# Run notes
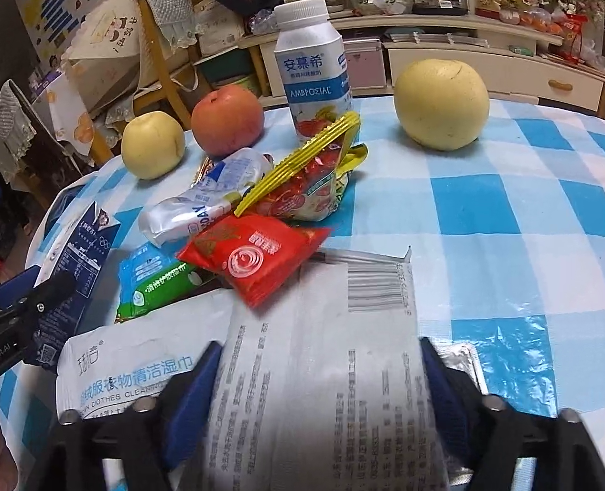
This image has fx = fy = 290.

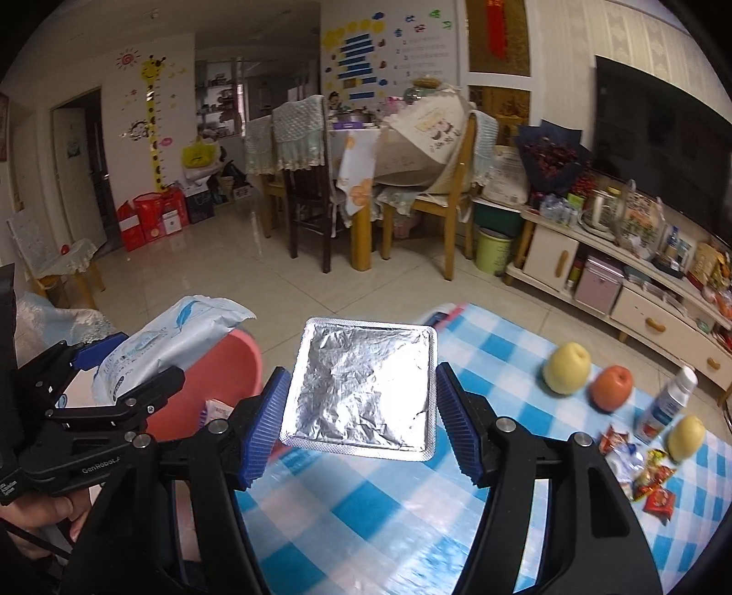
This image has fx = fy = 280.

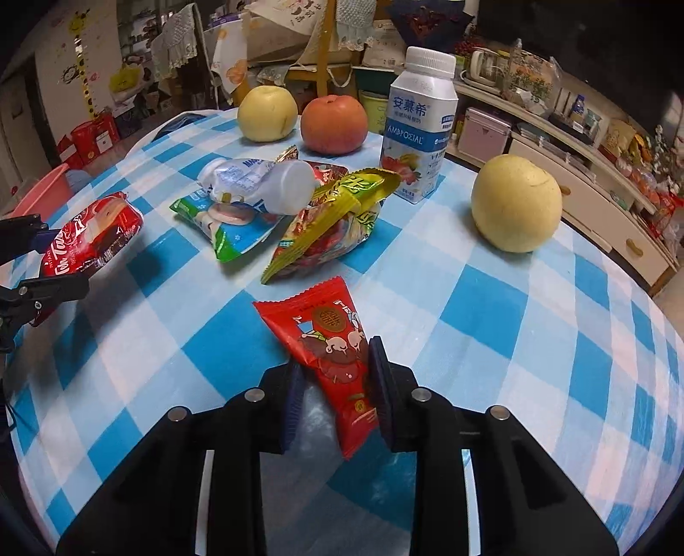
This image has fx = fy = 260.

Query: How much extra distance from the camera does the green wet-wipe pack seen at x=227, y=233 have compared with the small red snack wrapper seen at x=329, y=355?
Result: 58 millimeters.
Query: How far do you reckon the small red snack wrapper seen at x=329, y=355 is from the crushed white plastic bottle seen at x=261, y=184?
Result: 114 millimeters.
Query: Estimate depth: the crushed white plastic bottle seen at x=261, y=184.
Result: 155 millimeters.
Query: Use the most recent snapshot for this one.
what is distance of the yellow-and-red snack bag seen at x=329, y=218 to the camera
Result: 132 millimeters.
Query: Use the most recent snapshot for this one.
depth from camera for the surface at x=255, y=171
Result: 171 millimeters.
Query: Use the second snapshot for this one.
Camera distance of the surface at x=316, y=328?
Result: 130 millimeters.
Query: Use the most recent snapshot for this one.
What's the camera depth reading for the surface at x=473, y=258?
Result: 183 millimeters.
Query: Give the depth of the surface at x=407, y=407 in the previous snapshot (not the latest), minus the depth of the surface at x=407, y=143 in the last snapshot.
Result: -85 millimeters.
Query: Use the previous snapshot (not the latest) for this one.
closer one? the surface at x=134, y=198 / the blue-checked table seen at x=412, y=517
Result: The blue-checked table seen at x=412, y=517.
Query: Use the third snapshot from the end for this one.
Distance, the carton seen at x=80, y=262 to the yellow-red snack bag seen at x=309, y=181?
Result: 172 millimeters.
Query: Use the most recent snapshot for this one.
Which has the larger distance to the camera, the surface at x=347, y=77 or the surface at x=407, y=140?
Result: The surface at x=347, y=77.
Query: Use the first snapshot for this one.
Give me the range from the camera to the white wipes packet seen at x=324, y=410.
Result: 92 millimeters.
